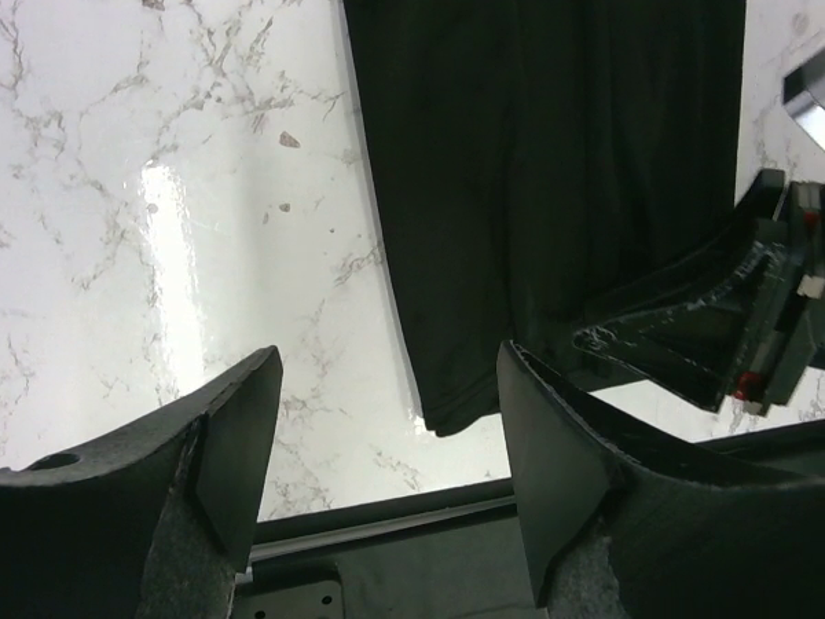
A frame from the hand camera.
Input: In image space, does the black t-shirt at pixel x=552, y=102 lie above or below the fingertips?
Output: In the 2D image, the black t-shirt at pixel x=552, y=102 is above the fingertips.
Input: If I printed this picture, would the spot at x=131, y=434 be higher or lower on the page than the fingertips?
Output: In the picture, the spot at x=131, y=434 appears lower than the fingertips.
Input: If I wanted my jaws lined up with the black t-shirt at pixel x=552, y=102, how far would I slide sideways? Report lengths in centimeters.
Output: Just about 9.0 centimeters right.
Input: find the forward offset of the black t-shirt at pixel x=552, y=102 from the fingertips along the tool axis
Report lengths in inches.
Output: 7.4 inches ahead.
